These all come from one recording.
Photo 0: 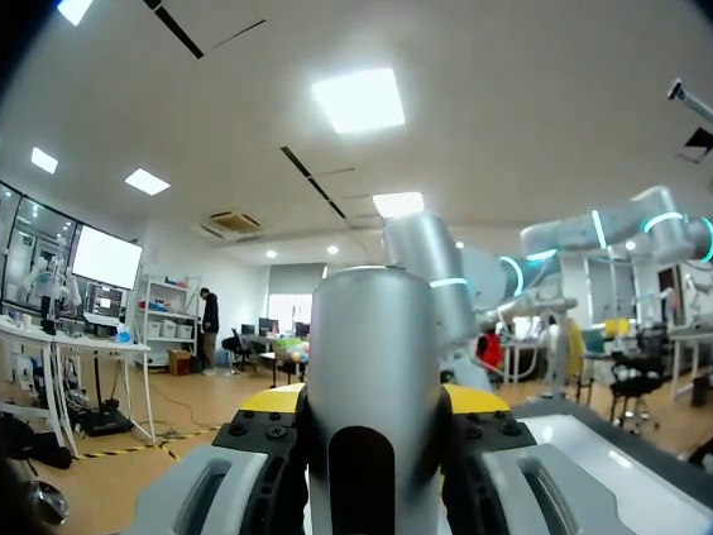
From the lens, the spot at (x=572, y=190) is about 2.48 metres away.
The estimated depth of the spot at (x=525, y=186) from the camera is 2.66 metres.
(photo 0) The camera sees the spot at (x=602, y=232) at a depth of 0.46 metres.
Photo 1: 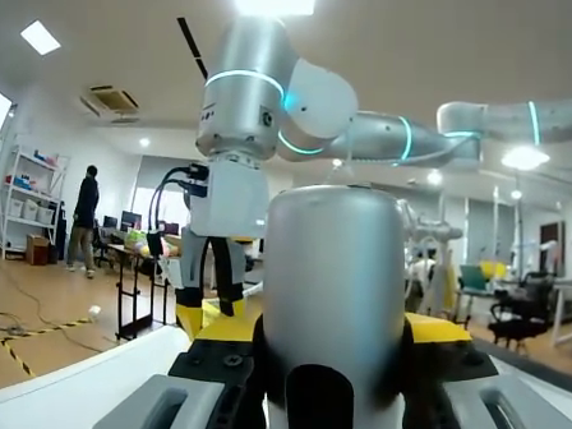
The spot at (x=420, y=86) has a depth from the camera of 2.25 metres.
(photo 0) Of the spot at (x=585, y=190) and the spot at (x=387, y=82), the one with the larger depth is the spot at (x=585, y=190).
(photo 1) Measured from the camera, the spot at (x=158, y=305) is 2.80 metres away.
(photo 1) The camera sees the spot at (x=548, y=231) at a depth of 3.45 metres.
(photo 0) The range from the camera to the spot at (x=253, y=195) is 3.26 metres.
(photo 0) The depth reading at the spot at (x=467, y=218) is 3.63 metres.
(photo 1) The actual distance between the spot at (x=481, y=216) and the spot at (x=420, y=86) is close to 3.61 metres.
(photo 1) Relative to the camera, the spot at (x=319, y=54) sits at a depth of 2.13 metres.
